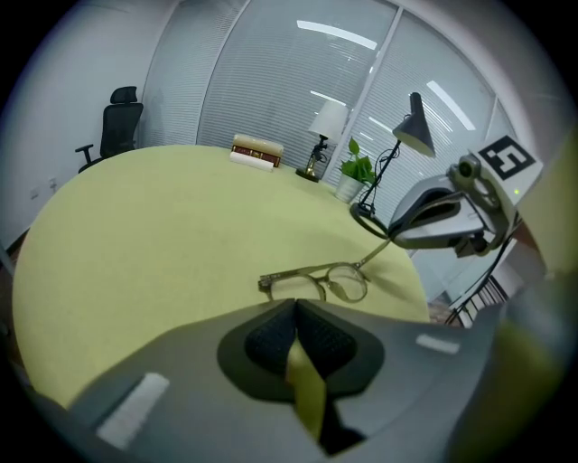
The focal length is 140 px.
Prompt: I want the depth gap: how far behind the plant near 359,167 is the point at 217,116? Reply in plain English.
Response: About 33.2 centimeters further away.

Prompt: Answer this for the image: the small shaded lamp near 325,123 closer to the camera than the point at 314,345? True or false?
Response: false

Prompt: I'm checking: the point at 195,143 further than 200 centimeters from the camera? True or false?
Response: false

